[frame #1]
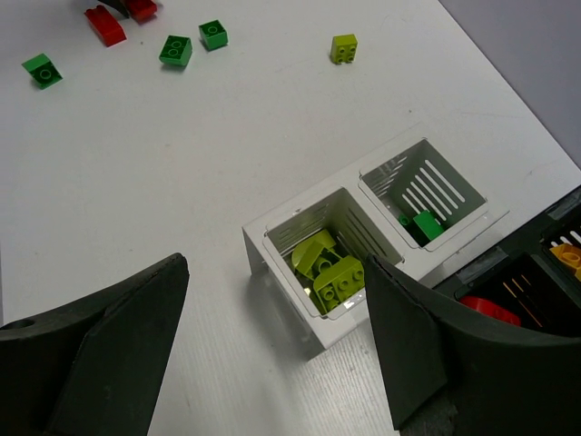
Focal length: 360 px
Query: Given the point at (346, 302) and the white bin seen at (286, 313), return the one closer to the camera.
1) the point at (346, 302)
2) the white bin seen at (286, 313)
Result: 1)
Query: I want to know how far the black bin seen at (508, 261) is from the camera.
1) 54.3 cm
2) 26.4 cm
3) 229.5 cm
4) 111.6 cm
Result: 2)
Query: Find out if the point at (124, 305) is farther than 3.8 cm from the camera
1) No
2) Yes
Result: 2)
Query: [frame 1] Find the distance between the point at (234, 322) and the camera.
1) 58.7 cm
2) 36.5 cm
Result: 2)
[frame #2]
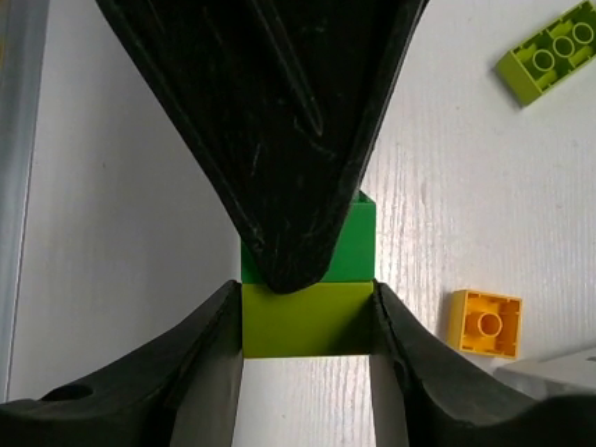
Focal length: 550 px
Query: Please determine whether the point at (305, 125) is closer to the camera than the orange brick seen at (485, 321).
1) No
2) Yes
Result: 2)
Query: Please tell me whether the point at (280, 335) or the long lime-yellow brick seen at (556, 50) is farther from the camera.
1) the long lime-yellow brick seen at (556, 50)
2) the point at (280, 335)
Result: 1)
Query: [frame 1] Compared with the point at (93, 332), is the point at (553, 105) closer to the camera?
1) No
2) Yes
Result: 1)
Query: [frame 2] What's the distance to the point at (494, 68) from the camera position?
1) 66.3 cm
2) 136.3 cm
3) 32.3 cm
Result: 3)
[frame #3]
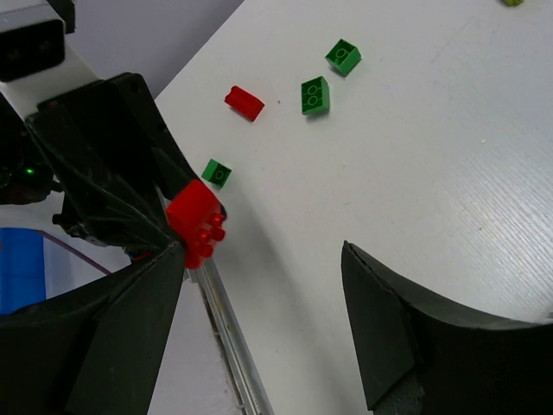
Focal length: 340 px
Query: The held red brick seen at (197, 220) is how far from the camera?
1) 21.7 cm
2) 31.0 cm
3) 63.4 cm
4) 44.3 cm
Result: 1)
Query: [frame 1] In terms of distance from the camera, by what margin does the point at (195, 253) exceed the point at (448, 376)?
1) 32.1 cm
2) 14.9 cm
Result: 1)
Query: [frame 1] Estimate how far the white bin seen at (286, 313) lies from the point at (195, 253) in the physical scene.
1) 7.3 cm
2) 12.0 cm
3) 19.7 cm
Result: 2)
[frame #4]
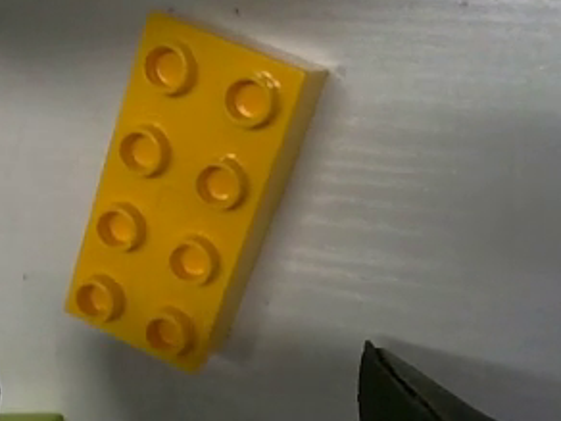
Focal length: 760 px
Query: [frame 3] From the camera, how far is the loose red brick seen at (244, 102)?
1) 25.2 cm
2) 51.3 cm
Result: 2)
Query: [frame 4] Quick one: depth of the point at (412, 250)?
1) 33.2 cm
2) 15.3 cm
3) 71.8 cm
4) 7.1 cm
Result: 2)
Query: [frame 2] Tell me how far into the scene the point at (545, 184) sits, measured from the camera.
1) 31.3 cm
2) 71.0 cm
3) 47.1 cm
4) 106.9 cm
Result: 1)
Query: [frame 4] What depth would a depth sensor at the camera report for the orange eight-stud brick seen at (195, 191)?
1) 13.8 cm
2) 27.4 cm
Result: 1)
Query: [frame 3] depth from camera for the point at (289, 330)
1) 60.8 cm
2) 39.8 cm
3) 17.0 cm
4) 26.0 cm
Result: 2)
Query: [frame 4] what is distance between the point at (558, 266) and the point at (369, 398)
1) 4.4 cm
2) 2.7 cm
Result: 1)
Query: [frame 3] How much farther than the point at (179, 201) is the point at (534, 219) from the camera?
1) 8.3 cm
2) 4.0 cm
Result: 1)
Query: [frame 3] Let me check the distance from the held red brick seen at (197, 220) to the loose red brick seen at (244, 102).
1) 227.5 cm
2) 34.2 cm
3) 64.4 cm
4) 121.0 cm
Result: 2)
